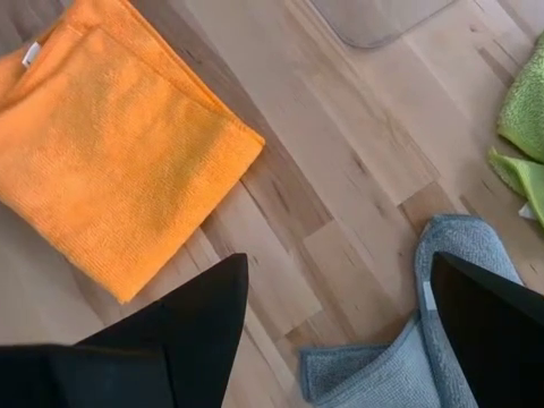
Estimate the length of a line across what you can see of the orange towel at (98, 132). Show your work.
Real size ≈ 16.5 cm
Edge pixels: (24, 218), (171, 50)
Size in the image = √((171 - 24)² + (218 - 50)²) = 223 px
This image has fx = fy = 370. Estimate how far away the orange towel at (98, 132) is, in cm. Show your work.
Distance from the camera = focal length · real size / size in the image = 370 · 16.5 / 223 = 27.4 cm
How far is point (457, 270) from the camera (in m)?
0.090
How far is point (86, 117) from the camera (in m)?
0.276
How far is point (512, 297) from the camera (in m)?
0.075
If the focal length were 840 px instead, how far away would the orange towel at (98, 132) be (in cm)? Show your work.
Distance from the camera = focal length · real size / size in the image = 840 · 16.5 / 223 = 62.2 cm
